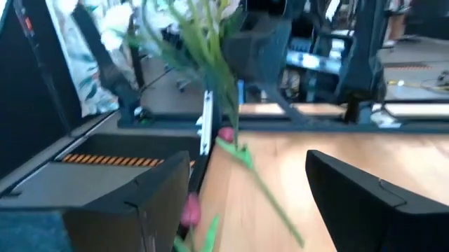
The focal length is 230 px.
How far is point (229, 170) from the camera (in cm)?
45.4
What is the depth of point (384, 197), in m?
0.063
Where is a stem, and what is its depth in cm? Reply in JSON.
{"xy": [281, 213], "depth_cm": 35.1}
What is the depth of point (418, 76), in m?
3.200
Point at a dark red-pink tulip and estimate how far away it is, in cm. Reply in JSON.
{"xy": [191, 217], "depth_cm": 33.2}
